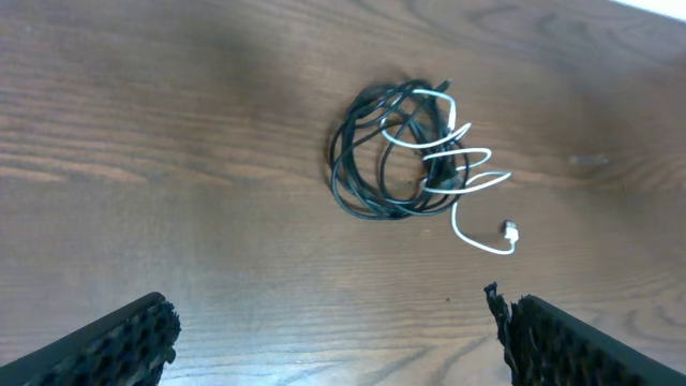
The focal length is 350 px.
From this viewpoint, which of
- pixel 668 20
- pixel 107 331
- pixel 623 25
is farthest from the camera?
pixel 668 20

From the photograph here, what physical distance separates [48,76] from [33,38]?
3.6cm

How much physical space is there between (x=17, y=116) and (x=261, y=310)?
26.3cm

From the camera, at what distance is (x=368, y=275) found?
0.369 metres

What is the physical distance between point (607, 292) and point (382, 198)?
0.374m

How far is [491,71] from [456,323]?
1.118 feet

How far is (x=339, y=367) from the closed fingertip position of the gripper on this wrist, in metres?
0.282

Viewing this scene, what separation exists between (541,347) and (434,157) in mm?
324

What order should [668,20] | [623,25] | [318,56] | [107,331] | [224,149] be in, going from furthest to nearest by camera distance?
[668,20] > [623,25] > [318,56] > [224,149] > [107,331]

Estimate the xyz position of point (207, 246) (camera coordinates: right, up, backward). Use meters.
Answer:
(-0.127, -0.048, -0.320)

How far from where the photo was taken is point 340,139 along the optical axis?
15.21 inches

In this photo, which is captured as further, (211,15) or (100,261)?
(211,15)

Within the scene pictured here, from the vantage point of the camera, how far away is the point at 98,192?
0.297 meters

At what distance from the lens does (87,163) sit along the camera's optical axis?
298mm

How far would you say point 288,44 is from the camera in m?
0.384

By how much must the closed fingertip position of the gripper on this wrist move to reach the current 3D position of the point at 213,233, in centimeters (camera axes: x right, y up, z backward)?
(-12.2, -0.3, -22.8)

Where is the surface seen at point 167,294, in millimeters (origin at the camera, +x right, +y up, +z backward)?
(-155, -88, -302)

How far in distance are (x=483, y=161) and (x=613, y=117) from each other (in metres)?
0.296

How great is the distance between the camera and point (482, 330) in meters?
0.406

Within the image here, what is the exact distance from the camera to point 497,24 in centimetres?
50.8

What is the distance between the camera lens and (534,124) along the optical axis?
0.497 meters

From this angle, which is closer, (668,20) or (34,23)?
(34,23)

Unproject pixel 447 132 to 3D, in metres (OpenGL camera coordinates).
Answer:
(0.120, 0.072, -0.410)

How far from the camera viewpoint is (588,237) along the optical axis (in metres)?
0.496

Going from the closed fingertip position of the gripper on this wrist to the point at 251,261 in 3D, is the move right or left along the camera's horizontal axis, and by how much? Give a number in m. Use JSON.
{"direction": "left", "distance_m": 0.089}

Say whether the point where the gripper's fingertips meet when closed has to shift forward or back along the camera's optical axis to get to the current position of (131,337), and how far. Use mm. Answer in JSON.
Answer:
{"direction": "back", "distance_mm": 18}
